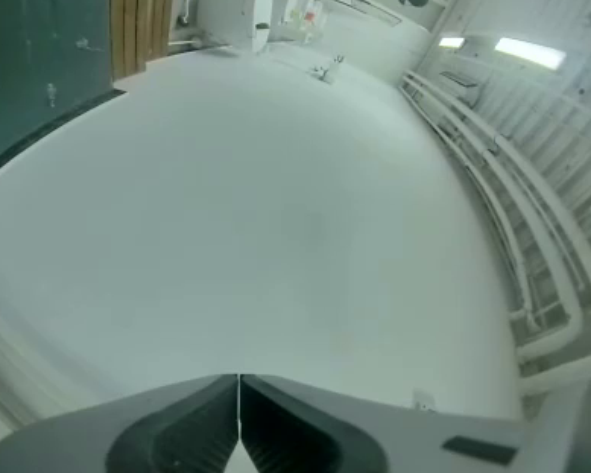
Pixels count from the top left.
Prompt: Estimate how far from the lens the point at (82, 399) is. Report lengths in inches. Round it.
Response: 9 inches

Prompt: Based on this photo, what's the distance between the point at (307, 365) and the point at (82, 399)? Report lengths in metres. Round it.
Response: 0.44 metres

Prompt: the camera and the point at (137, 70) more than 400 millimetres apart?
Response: Yes

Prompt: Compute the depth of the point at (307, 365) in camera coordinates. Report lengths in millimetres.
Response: 452 millimetres

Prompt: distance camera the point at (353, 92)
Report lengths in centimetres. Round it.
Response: 234 centimetres

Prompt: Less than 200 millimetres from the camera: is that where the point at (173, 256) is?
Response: No

